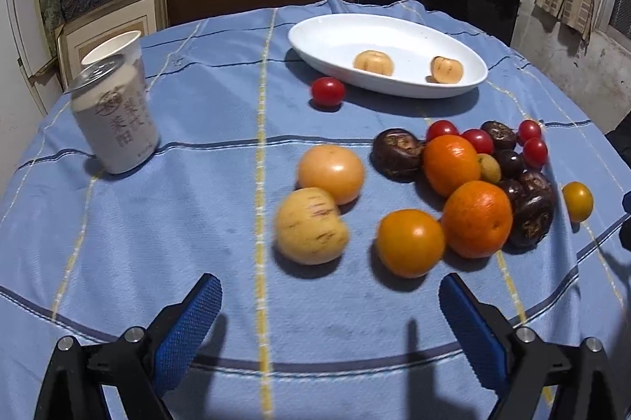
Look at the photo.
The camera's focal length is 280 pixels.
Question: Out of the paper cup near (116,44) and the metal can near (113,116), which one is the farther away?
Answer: The paper cup

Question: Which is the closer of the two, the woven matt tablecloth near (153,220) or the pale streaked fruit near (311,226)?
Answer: The pale streaked fruit

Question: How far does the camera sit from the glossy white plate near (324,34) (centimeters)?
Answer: 34.7 centimeters

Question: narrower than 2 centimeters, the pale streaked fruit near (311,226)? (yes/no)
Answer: No

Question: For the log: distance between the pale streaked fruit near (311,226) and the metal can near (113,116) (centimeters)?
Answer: 16.9 centimeters

